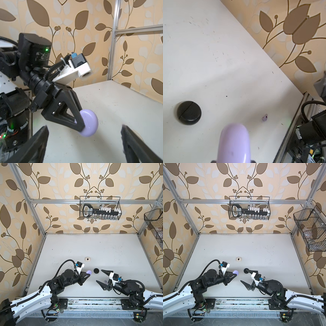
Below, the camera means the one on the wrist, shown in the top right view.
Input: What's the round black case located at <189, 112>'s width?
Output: about 1.9 inches
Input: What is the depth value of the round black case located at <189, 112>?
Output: about 10.1 inches
